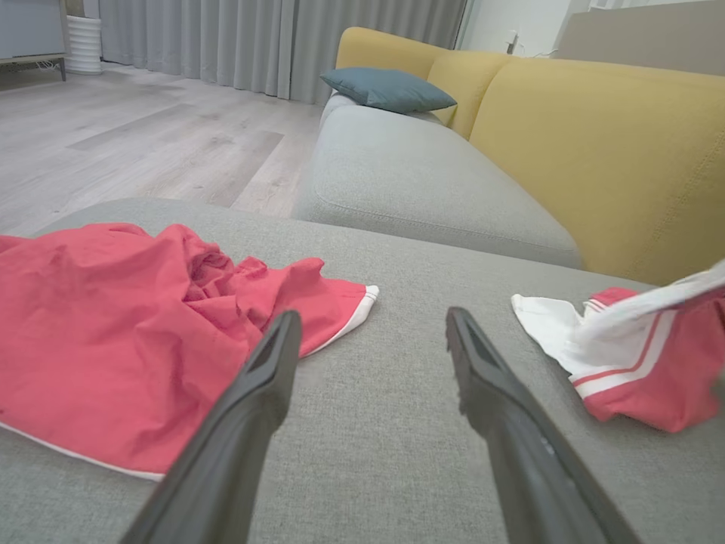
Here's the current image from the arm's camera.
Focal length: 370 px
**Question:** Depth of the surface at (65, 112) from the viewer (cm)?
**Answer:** 181.3 cm.

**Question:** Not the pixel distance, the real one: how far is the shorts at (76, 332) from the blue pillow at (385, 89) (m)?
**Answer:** 1.620 m.

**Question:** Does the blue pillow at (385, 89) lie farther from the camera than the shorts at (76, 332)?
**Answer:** Yes.

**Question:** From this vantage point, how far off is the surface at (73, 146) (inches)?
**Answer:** 58.0 in.

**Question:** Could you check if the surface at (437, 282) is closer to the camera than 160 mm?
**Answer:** No.

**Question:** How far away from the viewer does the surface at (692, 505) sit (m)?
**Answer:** 0.206 m.

